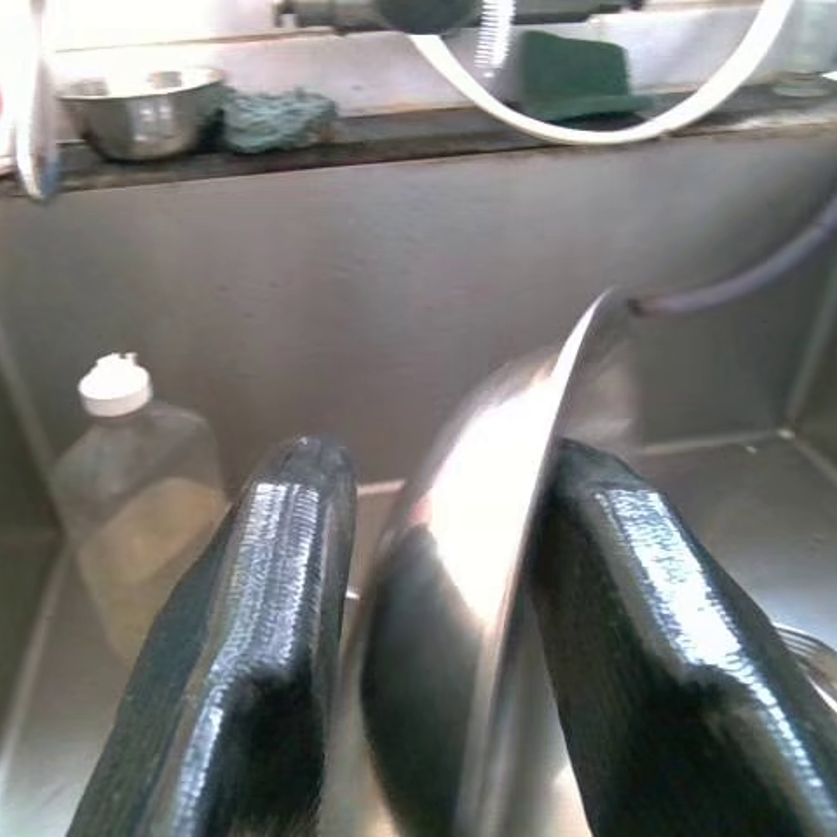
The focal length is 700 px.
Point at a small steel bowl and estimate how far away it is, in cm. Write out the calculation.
Location: (138, 108)
Edge pixels: (65, 105), (220, 105)
Size in the image = 220 - 65 = 155 px
True size: about 7.3 cm
Distance = focal length * true size / size in the image = 700 * 7.3 / 155 = 33.0 cm
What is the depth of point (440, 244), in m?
0.376
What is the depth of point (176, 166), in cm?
33.8
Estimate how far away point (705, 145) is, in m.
0.372
